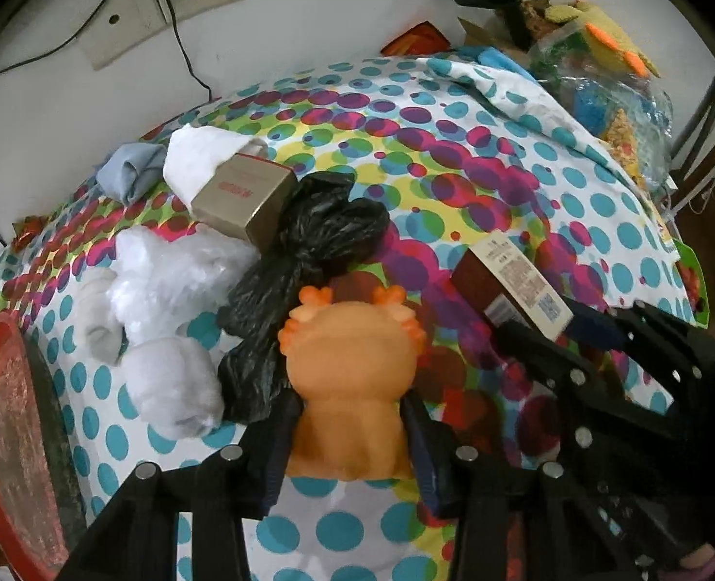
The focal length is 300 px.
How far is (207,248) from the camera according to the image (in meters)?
0.122

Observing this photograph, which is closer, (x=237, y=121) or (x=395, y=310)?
(x=395, y=310)

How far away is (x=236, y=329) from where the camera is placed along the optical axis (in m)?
0.119

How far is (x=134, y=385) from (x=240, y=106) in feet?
0.903

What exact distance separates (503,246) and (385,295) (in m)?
0.067

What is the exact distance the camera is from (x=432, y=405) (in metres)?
0.138

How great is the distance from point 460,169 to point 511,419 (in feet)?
0.555

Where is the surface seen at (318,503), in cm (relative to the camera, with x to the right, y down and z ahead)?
(-1.9, 10.5, 12.0)

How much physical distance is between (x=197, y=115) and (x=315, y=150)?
0.538 feet

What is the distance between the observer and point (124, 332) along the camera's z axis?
152 millimetres

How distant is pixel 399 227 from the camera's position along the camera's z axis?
0.178m

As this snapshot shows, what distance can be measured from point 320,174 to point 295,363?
0.320 feet

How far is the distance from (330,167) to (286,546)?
0.788ft

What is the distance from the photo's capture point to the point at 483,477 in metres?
0.061

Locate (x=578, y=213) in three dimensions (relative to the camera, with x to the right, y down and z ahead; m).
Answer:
(0.174, -0.065, 0.182)

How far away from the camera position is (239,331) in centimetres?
11.9

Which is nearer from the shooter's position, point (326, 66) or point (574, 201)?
point (574, 201)

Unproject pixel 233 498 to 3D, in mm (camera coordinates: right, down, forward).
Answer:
(-31, 51, 56)

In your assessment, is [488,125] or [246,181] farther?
[488,125]

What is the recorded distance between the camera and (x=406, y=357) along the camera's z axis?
0.106 m

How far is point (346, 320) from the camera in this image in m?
0.107

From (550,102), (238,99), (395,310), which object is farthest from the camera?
(238,99)

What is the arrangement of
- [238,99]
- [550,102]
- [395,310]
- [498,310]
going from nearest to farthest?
[395,310] → [498,310] → [550,102] → [238,99]
